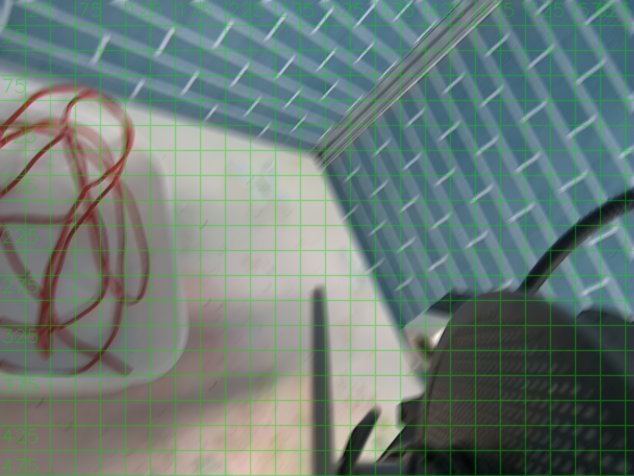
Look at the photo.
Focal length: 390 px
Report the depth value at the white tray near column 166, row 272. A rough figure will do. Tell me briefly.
Close to 15 inches.
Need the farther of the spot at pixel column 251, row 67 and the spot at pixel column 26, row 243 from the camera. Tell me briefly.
The farther one is the spot at pixel column 251, row 67.
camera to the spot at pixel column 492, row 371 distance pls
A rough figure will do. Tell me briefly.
Depth: 5 inches.
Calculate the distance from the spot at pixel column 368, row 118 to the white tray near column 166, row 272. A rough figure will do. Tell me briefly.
Roughly 23 inches.
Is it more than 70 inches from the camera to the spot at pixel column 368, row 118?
No.
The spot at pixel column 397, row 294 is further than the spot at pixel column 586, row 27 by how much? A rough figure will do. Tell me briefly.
Estimated 7 inches.
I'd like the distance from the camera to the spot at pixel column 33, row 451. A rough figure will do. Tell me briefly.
Roughly 11 inches.
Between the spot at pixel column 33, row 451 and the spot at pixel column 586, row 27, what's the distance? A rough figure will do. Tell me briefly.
About 33 inches apart.
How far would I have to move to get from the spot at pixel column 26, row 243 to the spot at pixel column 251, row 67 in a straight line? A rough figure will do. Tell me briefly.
Just about 16 inches.
